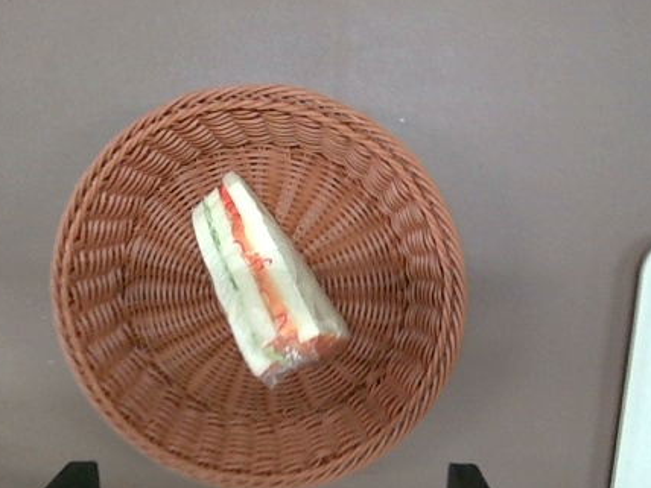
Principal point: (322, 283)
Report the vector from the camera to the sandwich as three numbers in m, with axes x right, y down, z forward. (-0.034, 0.009, 0.357)
